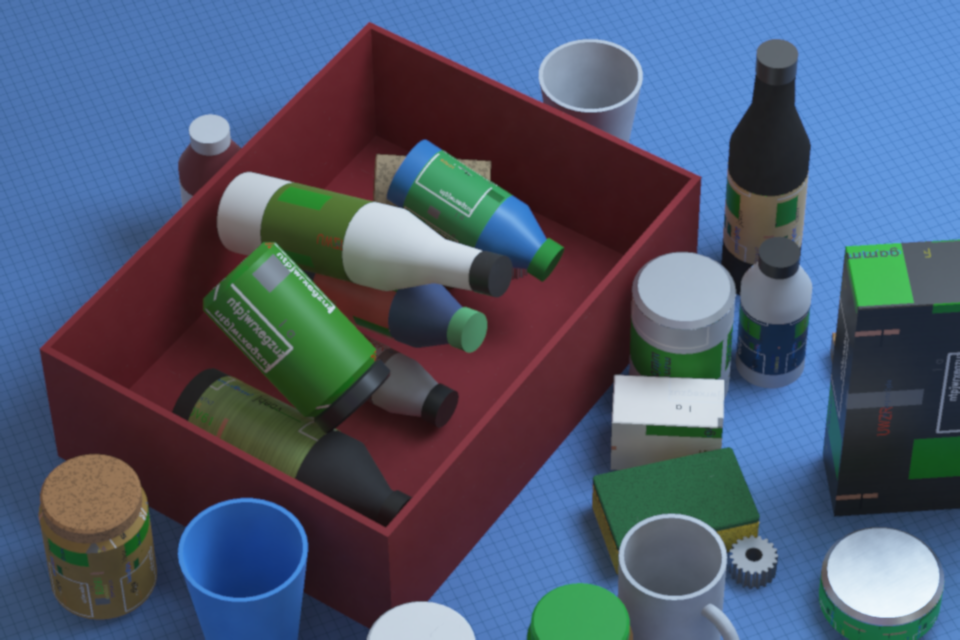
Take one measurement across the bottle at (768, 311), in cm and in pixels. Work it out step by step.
Real size: about 5.1 cm
Endpoints: (739, 309), (809, 315)
Apparent size = sqrt((809 - 739)^2 + (315 - 309)^2) = 70 px
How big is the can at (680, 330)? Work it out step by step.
Real size: about 9.0 cm
Endpoints: (677, 377), (686, 253)
Apparent size = sqrt((686 - 677)^2 + (377 - 253)^2) = 124 px
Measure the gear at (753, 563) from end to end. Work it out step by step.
Real size: about 3.6 cm
Endpoints: (753, 536), (753, 586)
Apparent size = 586 - 536 = 50 px
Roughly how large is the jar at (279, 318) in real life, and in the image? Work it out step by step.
Real size: about 12.8 cm
Endpoints: (233, 270), (361, 405)
Apparent size = sqrt((361 - 233)^2 + (405 - 270)^2) = 186 px
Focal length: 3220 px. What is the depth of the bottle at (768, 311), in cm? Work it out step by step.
Distance from the camera = focal length * real size / apparent size = 3220 * 5.1 / 70 = 234.6 cm
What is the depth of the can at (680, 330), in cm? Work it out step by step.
Distance from the camera = focal length * real size / apparent size = 3220 * 9.0 / 124 = 233.7 cm
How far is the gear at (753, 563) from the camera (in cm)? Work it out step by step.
Distance from the camera = focal length * real size / apparent size = 3220 * 3.6 / 50 = 231.8 cm
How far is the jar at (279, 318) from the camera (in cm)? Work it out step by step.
Distance from the camera = focal length * real size / apparent size = 3220 * 12.8 / 186 = 221.6 cm
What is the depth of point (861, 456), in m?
2.26
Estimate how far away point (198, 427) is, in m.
2.21
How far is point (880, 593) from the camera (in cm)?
222.0
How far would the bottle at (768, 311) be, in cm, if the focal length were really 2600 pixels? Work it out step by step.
Distance from the camera = focal length * real size / apparent size = 2600 * 5.1 / 70 = 189.4 cm
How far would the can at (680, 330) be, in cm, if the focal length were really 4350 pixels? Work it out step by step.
Distance from the camera = focal length * real size / apparent size = 4350 * 9.0 / 124 = 315.7 cm
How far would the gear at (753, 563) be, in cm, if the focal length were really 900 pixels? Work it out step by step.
Distance from the camera = focal length * real size / apparent size = 900 * 3.6 / 50 = 64.8 cm
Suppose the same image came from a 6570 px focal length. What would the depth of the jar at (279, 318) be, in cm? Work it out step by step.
Distance from the camera = focal length * real size / apparent size = 6570 * 12.8 / 186 = 452.1 cm
